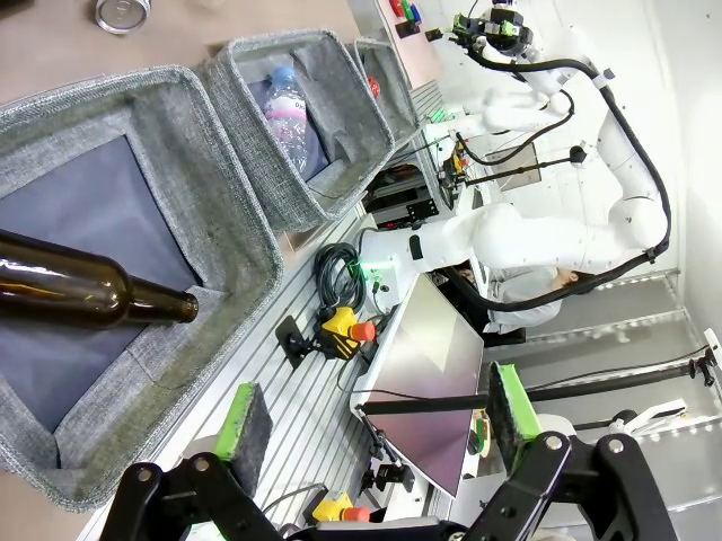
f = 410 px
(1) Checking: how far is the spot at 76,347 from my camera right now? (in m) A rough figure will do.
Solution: Close to 0.25 metres.
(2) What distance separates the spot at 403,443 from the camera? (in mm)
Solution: About 816 millimetres from the camera.
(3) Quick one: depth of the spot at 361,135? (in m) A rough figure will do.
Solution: Roughly 0.64 metres.
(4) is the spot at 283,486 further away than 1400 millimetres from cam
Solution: no
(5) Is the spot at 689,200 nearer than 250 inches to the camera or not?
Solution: yes
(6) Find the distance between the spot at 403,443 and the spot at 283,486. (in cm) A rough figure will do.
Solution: Looks like 30 centimetres.
